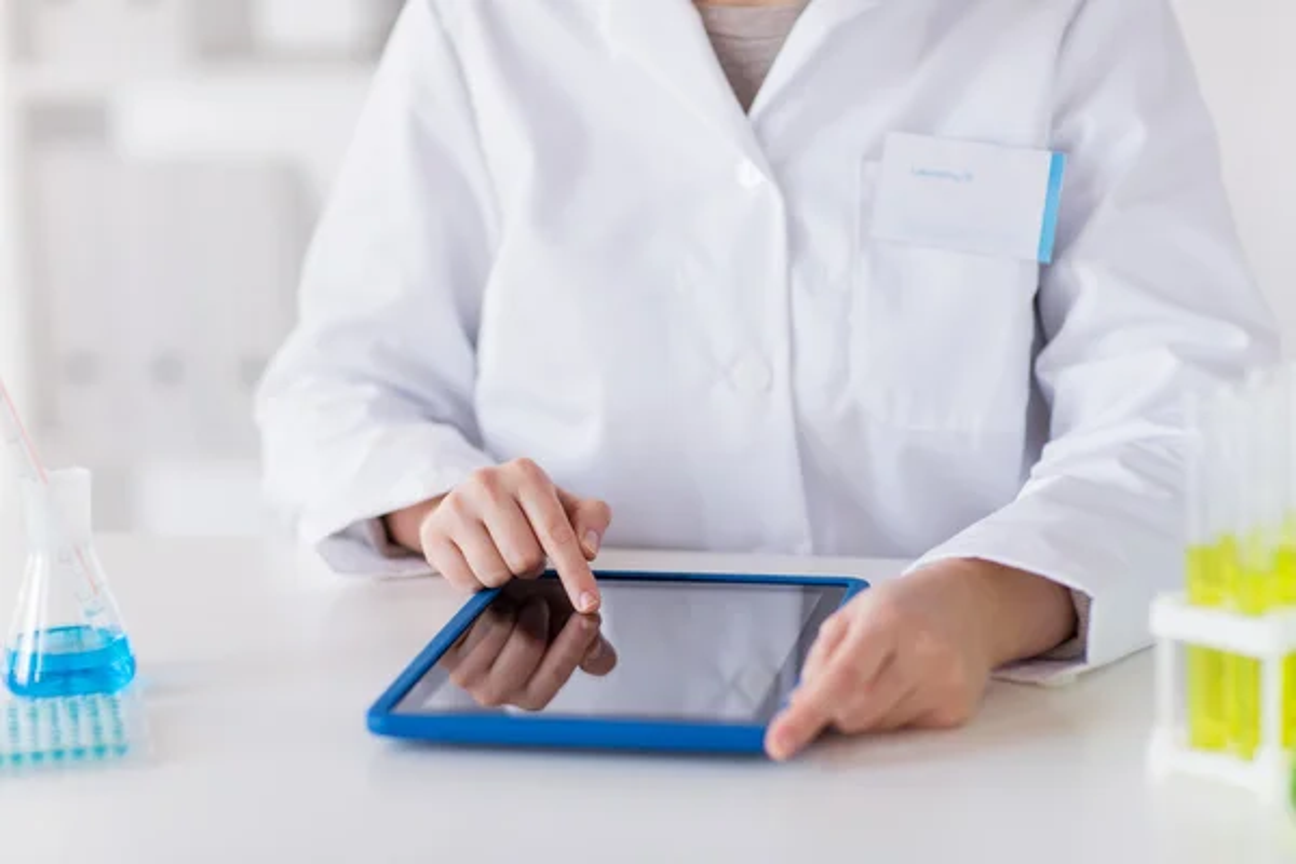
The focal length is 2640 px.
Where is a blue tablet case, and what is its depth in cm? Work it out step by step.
Location: (575, 724)
Endpoints: (372, 720), (865, 586)
Apparent size = sqrt((865 - 372)^2 + (720 - 586)^2) = 511 px
Actual size: about 22.0 cm
Depth = focal length * actual size / apparent size = 2640 * 22.0 / 511 = 113.7 cm
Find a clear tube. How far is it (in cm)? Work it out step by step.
Location: (1206, 575)
Endpoints: (1202, 394), (1210, 748)
Apparent size = sqrt((1210 - 1202)^2 + (748 - 394)^2) = 354 px
Actual size: about 14.7 cm
Depth = focal length * actual size / apparent size = 2640 * 14.7 / 354 = 109.6 cm
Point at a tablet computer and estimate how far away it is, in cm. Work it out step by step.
Location: (616, 664)
Endpoints: (379, 698), (867, 586)
Apparent size = sqrt((867 - 379)^2 + (698 - 586)^2) = 501 px
Actual size: about 23.1 cm
Depth = focal length * actual size / apparent size = 2640 * 23.1 / 501 = 121.7 cm
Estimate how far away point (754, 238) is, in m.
1.609
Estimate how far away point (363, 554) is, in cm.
150.9
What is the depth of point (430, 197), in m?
1.670
